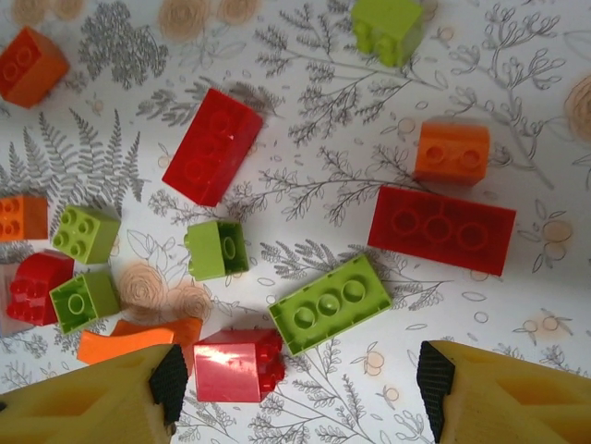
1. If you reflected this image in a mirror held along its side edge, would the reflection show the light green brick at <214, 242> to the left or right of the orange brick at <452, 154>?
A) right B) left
A) right
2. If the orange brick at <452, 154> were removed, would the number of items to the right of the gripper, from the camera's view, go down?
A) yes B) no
A) yes
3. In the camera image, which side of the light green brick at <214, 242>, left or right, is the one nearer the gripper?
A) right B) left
A) right
